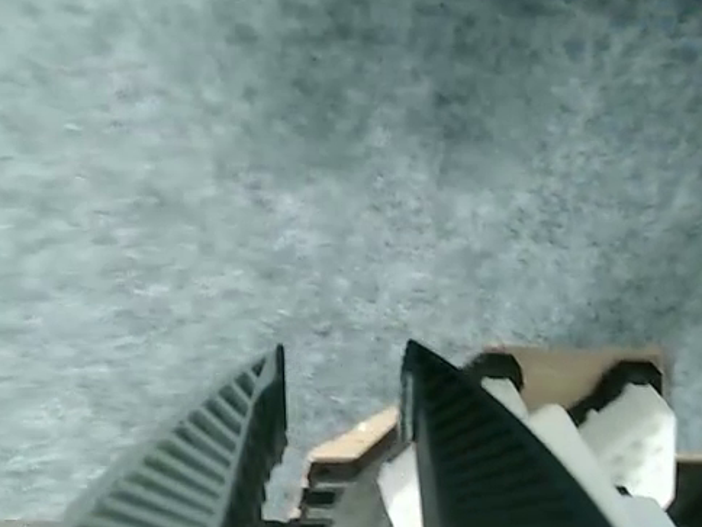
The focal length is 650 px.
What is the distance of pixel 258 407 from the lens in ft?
0.368

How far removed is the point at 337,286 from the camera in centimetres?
18.0

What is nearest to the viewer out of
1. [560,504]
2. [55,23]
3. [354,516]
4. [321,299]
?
[560,504]

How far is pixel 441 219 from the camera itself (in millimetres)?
175

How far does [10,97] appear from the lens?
0.450ft

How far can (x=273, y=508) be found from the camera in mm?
227

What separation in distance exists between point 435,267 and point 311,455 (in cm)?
8.6

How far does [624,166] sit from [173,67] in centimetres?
11.9

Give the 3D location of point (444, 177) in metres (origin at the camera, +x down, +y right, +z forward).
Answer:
(-0.022, 0.024, 0.168)

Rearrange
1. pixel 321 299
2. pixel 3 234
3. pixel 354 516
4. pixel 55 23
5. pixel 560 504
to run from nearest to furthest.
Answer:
pixel 560 504
pixel 55 23
pixel 3 234
pixel 321 299
pixel 354 516

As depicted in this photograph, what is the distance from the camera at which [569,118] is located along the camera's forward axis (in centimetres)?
16.6

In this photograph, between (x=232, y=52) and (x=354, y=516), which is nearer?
(x=232, y=52)

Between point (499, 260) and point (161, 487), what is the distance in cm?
12.0

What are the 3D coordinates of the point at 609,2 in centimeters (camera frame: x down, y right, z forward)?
(-6.0, 6.0, 15.3)

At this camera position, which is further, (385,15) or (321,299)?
(321,299)

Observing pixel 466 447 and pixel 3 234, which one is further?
pixel 3 234

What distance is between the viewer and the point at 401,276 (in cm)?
18.2

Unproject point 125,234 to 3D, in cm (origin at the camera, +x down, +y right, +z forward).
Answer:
(-0.7, -5.5, 15.9)

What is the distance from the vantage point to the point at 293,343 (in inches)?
7.39

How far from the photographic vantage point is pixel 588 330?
205mm

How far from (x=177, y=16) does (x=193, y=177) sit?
0.119ft

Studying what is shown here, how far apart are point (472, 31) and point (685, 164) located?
0.251ft

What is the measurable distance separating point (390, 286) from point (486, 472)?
0.294ft
